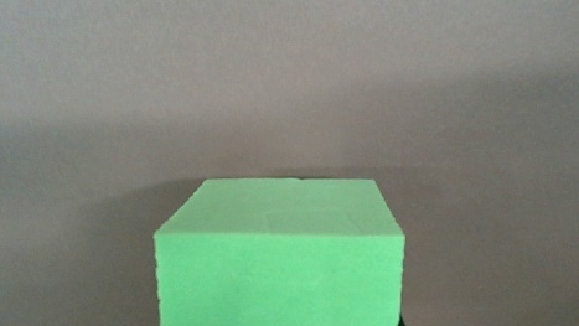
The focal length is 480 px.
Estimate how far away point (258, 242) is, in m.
0.113
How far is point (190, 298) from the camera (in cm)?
11.6
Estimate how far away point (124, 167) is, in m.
0.193
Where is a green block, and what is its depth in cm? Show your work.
Location: (279, 270)
Endpoints: (160, 314), (398, 314)
Apparent size = 398 - 160 = 238 px
Physical size ≈ 5.8 cm
Depth = focal length × physical size / apparent size = 480 × 5.8 / 238 = 11.7 cm
